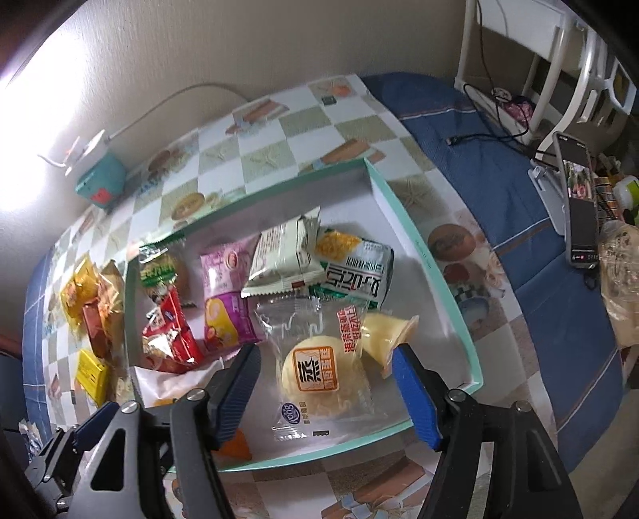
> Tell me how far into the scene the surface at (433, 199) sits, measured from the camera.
The surface at (433, 199) has a depth from the camera of 9.1 inches.
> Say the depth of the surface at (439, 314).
From where the picture was taken, the surface at (439, 314) is about 7.4 inches away.
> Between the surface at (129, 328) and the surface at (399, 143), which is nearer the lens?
Looking at the surface at (399, 143) and the surface at (129, 328), what sits nearer the lens is the surface at (129, 328).
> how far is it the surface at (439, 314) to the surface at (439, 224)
The distance from the surface at (439, 314) to the surface at (439, 224) is 3.6 inches.
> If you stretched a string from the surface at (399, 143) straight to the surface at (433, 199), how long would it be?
Between the surface at (399, 143) and the surface at (433, 199), the distance is 3.7 inches.
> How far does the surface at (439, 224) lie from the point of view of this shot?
The photo places the surface at (439, 224) at a depth of 8.7 inches.
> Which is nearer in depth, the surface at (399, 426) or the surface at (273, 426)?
Measured from the camera, the closer of the surface at (399, 426) and the surface at (273, 426) is the surface at (399, 426).
